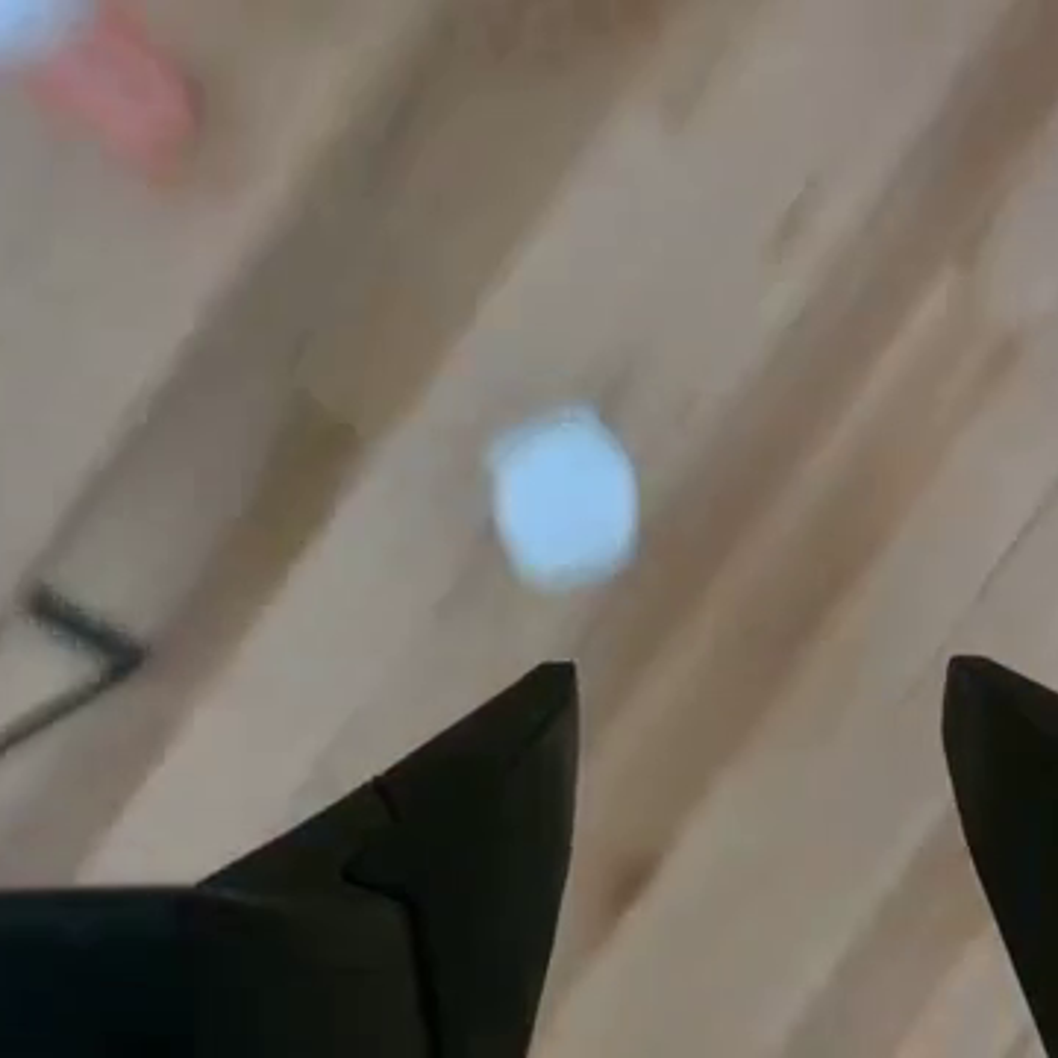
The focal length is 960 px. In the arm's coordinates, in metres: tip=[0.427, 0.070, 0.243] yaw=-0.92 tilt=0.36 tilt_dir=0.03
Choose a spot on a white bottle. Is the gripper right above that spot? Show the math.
White bottle: at (568, 498)
Where the gripper would land: (589, 573)
Offset right in the picture ≈ -0.006 m
Offset up in the picture ≈ 0.022 m
Picture right, in the arm's axes = (cos(yaw), sin(yaw)) = (cos(-0.92), sin(-0.92)) = (0.606, -0.796)
Picture up, in the arm's axes = (-sin(yaw), cos(yaw)) = (0.796, 0.606)
Move = offset right × picture right + offset up × picture up = -0.006 × (0.606, -0.796) + 0.022 × (0.796, 0.606) = (0.014, 0.018) m
New position = tip + move = (0.427, 0.070) + (0.014, 0.018) = (0.441, 0.088) m
Distance to move = √(0.014² + 0.018²) = 0.023 m
Lined up (within 0.02 m)? 0.023 ≥ 0.02, so no
